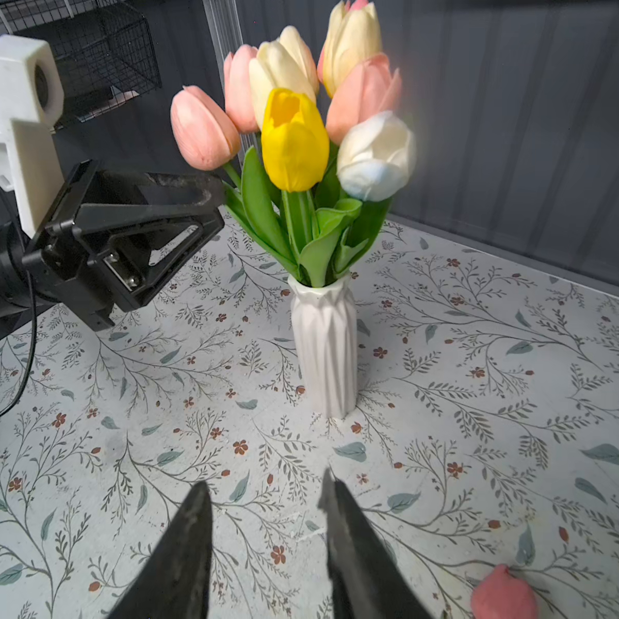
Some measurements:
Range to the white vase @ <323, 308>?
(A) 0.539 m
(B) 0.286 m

B

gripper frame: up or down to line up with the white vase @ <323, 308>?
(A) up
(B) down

B

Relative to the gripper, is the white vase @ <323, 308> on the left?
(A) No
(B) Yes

A

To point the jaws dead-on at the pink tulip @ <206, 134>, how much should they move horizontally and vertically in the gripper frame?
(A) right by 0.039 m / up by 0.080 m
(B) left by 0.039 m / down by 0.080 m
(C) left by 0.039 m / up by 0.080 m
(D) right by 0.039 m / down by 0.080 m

C

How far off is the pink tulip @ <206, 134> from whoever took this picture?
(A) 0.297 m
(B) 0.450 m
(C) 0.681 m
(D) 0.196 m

D

